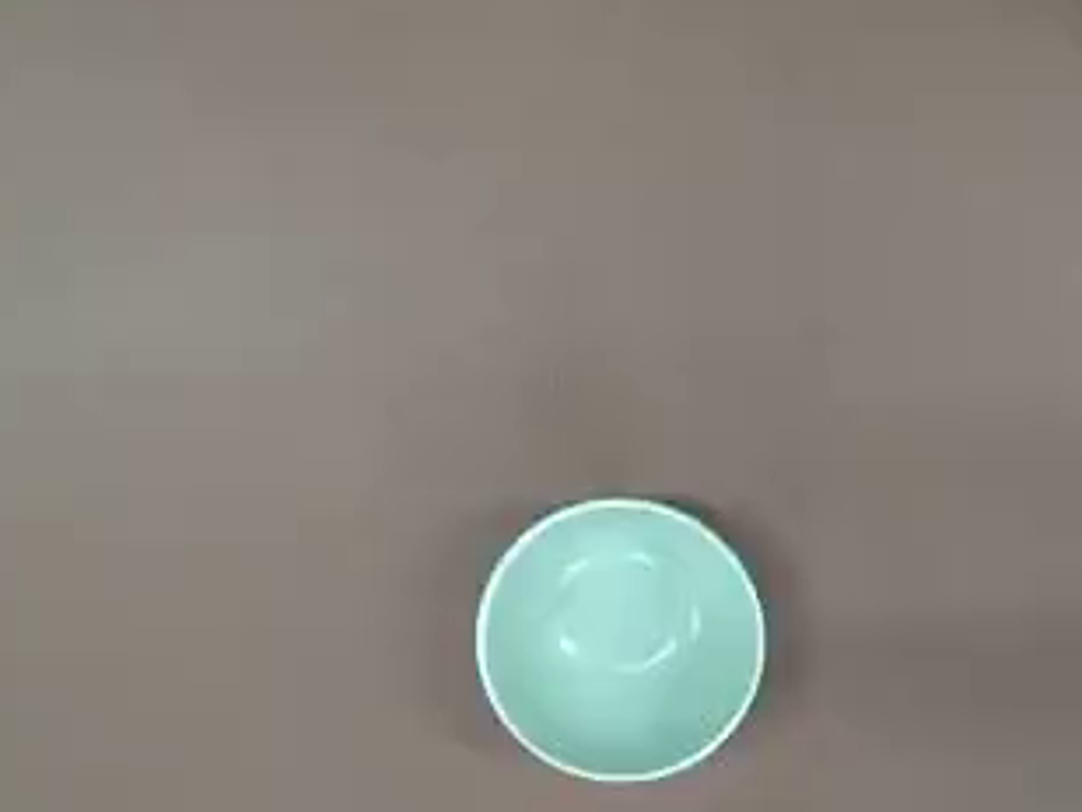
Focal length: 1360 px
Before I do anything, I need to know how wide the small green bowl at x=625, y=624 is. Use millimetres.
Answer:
124 mm
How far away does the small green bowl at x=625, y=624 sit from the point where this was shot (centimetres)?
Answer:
61.0 cm
